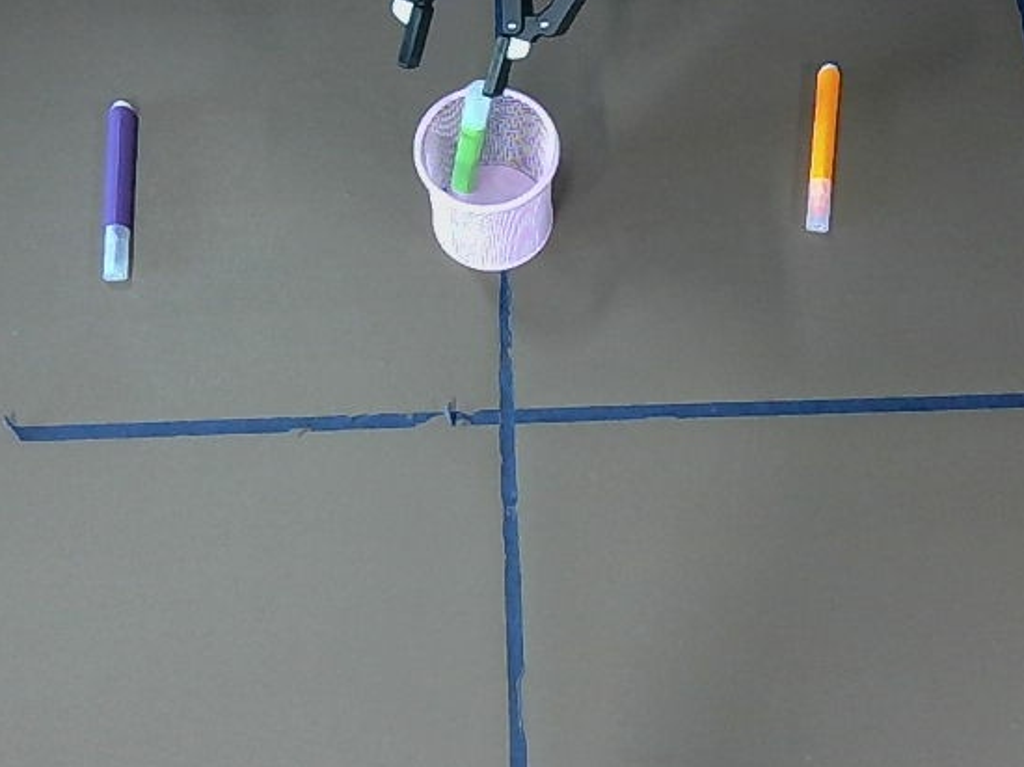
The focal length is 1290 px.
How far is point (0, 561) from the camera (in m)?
0.782
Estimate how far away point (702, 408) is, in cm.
84.4
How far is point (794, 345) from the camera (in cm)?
86.8
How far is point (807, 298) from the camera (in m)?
0.881
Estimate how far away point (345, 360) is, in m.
0.845
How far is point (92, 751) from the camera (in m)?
0.745
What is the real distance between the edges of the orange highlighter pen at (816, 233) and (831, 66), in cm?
13.1
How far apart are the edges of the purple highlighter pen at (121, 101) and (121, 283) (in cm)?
13.3
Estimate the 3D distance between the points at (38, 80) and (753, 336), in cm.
53.9
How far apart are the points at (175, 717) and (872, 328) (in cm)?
50.2
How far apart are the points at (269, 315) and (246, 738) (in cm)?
26.4
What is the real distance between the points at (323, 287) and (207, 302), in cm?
7.6
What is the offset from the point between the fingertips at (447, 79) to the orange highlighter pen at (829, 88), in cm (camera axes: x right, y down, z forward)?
25.8, -1.8, 17.4
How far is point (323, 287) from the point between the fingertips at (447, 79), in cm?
19.0
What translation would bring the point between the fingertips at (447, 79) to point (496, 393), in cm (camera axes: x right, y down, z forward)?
2.3, 19.5, 7.8
